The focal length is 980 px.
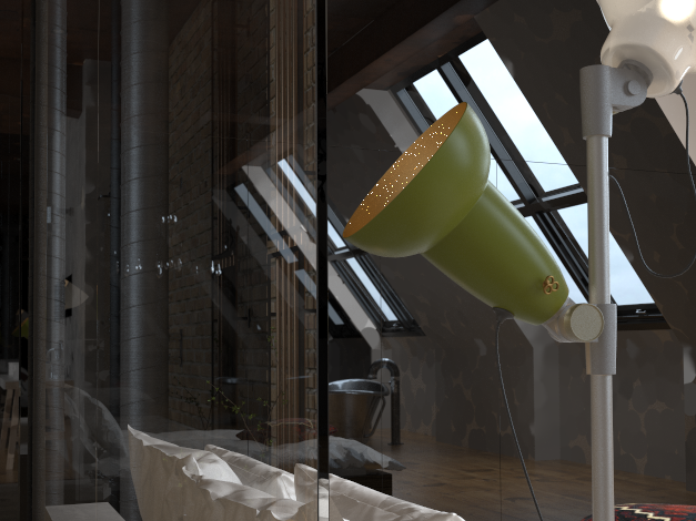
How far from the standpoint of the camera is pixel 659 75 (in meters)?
1.06

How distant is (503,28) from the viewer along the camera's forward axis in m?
5.21

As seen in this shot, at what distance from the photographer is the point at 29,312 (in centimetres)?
425

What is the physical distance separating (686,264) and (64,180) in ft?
12.6

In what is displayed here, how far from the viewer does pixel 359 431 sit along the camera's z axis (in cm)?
474

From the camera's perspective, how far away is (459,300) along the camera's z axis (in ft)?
16.4

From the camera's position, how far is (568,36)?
536cm

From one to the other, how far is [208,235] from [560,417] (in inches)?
169

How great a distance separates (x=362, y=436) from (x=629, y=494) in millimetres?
1618

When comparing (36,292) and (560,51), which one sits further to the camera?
(560,51)

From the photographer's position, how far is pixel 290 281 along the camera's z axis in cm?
85

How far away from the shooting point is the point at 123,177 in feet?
5.81

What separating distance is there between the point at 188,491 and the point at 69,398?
4.93 ft

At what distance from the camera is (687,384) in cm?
546

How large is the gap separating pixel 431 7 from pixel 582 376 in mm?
2091

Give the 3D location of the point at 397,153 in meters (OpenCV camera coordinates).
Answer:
(0.25, -0.53, 4.93)

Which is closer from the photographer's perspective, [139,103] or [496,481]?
[139,103]

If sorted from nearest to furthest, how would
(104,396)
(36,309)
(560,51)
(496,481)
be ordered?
(104,396), (36,309), (496,481), (560,51)

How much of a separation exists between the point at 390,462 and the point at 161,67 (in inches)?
142

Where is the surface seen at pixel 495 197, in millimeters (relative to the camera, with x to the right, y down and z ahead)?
(146, -62, 968)

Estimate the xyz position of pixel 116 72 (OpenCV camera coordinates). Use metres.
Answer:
(-0.43, -0.35, 1.89)

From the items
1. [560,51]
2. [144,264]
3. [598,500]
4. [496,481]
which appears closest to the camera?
[598,500]

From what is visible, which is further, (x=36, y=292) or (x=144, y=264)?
(x=36, y=292)
